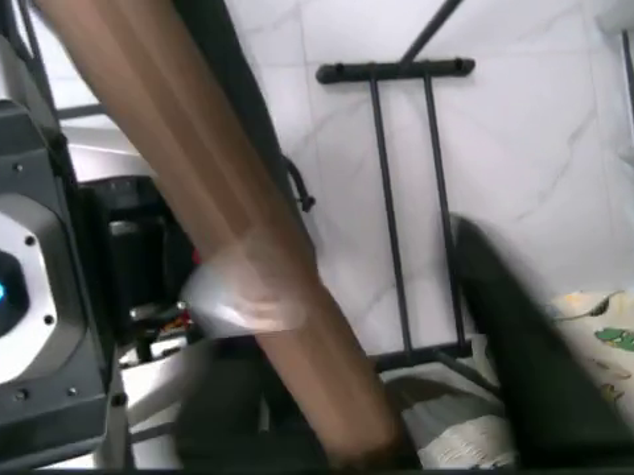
Prompt: Estimate how far from the lens point [357, 141] is.
Response: 1.071 metres

Prompt: Estimate how far from the lens point [68, 305] is.
Response: 0.336 metres

Prompt: Estimate how far from the lens point [422, 232] is.
Response: 1.087 metres

Prompt: Estimate how far from the lens point [304, 160] is.
Response: 1.055 metres

Prompt: Estimate how far from the lens point [506, 69] is.
Response: 1.130 metres

Prompt: Estimate how far from the lens point [17, 49] is.
Response: 0.341 metres

